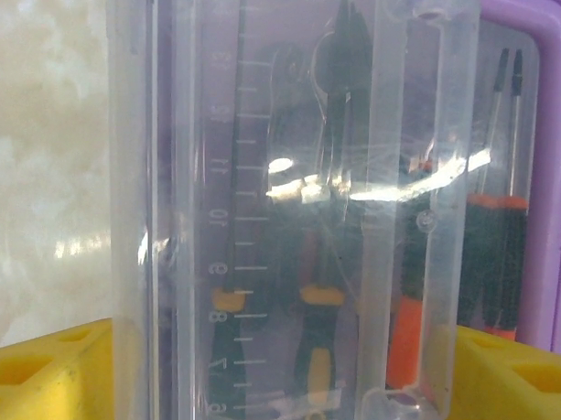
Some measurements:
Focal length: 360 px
farther from camera: the printed ruler scale @ (232, 217) than pixel (55, 31)?
(A) No
(B) Yes
Answer: A
How far away does pixel (355, 188) sit from the point where this was shot?
(A) 104 mm
(B) 73 mm
(C) 147 mm
Answer: A
Estimate depth: pixel (75, 84).
(A) 300 mm
(B) 503 mm
(C) 178 mm
Answer: C
So is pixel (106, 369) further from the camera than 200 mm, would you say?
(A) No
(B) Yes
Answer: A
